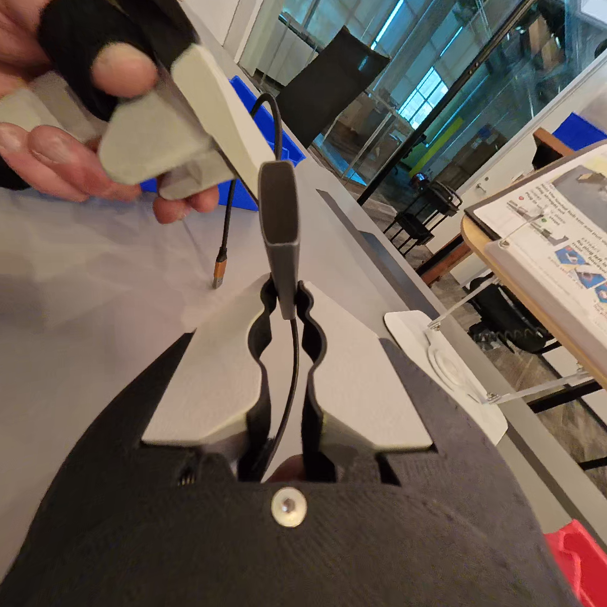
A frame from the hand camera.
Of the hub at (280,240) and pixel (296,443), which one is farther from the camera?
Pixel (296,443)
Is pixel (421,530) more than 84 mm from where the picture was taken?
Nope
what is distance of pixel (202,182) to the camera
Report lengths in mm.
~163 mm
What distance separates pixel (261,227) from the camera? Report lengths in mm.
~66 mm
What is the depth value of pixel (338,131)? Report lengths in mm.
~4910 mm
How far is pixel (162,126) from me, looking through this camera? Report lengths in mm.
~107 mm
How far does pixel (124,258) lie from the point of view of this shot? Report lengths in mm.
~242 mm
